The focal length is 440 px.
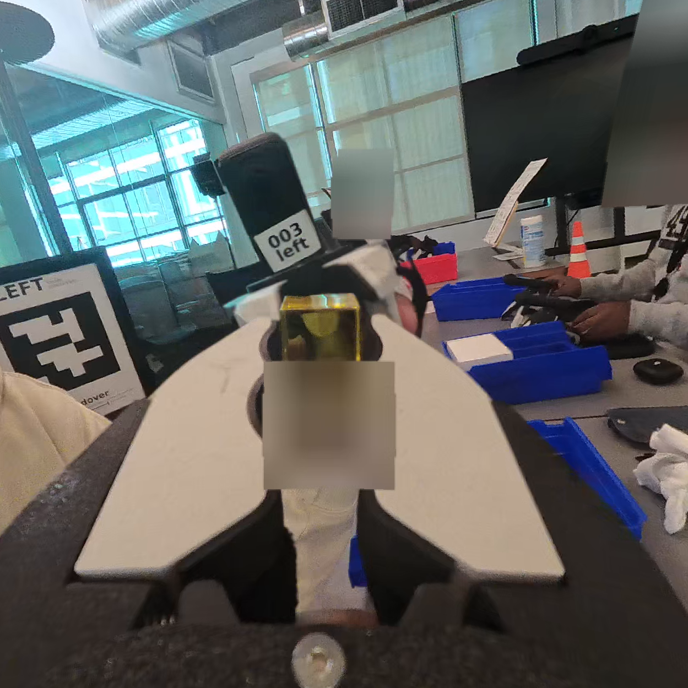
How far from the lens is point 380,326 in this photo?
11.9 cm

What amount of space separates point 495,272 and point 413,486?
212.6cm

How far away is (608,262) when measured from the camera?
14.305 ft

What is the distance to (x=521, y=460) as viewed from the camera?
81 mm

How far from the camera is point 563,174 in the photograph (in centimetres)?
347.5

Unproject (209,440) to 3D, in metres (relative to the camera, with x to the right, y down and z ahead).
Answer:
(-0.026, 0.018, 0.082)

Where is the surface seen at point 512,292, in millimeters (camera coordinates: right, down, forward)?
(552, -168, 1505)

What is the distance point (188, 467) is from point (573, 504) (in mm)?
65

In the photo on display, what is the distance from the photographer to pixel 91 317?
2.488 feet

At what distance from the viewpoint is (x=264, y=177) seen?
0.278m

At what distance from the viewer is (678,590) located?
45.3cm

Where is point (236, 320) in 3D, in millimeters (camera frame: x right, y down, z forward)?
(-56, -11, 223)

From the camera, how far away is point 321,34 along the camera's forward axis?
4155mm

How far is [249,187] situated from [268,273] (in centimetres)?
5.9

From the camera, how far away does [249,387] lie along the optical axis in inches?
3.78
